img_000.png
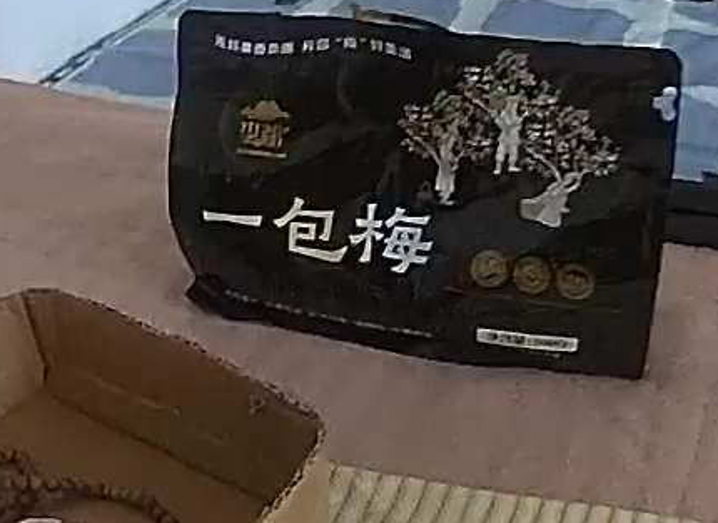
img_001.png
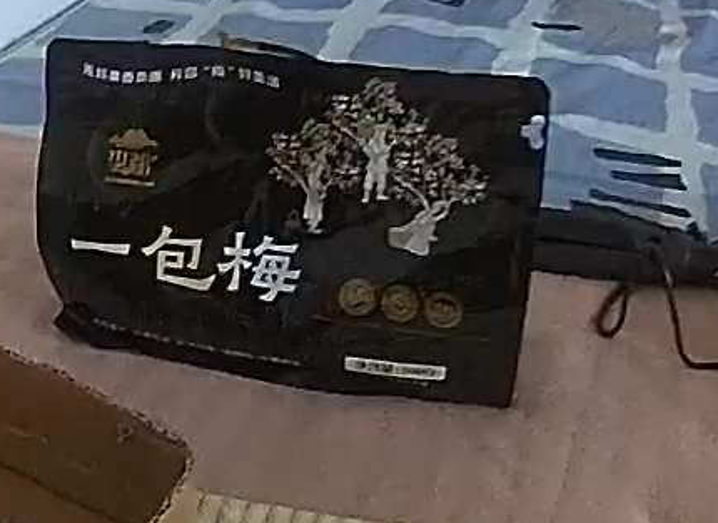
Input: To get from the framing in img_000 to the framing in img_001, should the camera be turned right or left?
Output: Right.
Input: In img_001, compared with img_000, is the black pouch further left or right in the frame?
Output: Left.
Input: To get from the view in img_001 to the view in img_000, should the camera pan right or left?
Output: Left.
